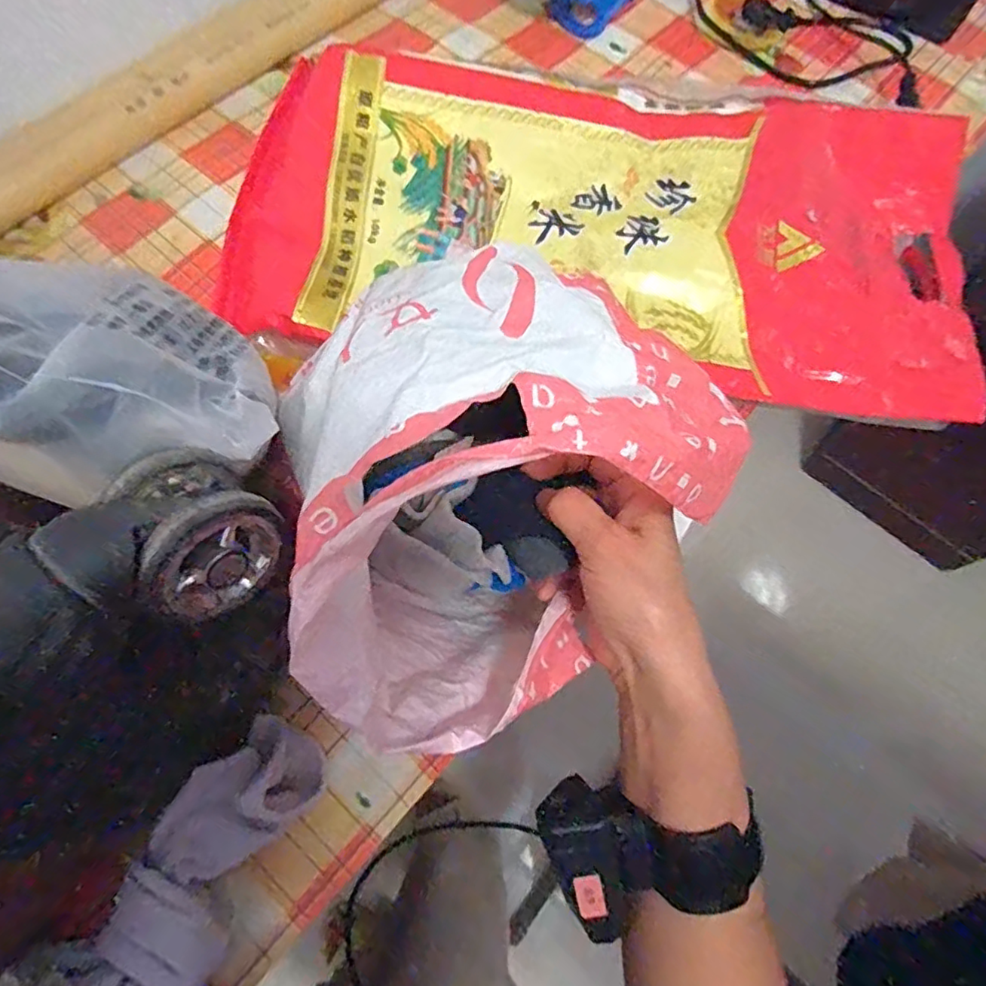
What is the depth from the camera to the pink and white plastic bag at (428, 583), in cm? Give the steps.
Opposite edges: (618, 304), (299, 687)
Actual size across the view ≈ 22.5 cm
Size in pixels = √((618 - 299)² + (687 - 304)²) = 498 px
Focal length ≈ 590 px
Depth = focal length · actual size / size in pixels = 590 · 22.5 / 498 = 26.7 cm
